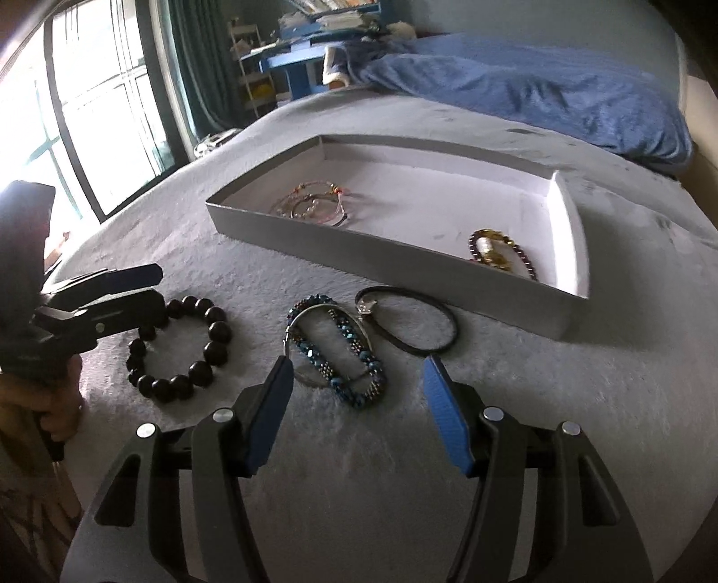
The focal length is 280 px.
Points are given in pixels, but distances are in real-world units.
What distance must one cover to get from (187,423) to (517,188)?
337 mm

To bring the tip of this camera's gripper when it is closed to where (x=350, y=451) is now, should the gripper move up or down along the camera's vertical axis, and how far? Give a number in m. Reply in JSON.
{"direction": "down", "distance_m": 0.031}

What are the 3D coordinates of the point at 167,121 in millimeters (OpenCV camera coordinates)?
(-1379, -1266, 1375)

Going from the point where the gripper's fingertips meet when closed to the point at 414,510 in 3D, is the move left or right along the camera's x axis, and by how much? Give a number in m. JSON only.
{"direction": "right", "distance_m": 0.022}

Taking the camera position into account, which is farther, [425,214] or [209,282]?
[425,214]

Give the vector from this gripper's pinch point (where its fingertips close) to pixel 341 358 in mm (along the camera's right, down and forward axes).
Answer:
(-8, -4, 9)

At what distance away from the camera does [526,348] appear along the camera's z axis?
128 mm

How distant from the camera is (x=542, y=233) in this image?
0.620 feet

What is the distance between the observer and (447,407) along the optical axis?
8.3 cm

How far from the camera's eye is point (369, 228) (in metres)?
0.213

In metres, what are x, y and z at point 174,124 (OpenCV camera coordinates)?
(-1.340, -1.259, 1.429)

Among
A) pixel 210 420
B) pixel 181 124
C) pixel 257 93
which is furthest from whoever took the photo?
pixel 257 93

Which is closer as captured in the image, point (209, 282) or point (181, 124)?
point (209, 282)

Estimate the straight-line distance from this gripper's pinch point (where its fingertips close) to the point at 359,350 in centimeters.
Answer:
1.2

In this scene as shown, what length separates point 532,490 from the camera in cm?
7.7

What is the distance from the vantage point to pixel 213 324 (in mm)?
149

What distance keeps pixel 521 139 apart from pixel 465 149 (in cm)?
29.1

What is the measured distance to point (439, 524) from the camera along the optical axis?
7.6 cm

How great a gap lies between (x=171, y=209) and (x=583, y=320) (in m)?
0.465

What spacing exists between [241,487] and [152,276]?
18.2 centimetres

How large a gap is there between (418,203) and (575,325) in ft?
0.538

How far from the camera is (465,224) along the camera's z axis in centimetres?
20.5

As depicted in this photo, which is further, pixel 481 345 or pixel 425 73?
pixel 425 73

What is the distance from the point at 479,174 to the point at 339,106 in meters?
0.599

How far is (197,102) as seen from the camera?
1325 millimetres

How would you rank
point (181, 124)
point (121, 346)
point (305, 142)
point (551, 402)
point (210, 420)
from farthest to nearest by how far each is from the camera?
point (181, 124) → point (305, 142) → point (121, 346) → point (551, 402) → point (210, 420)

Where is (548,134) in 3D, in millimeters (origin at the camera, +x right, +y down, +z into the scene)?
(462, -382, 457)
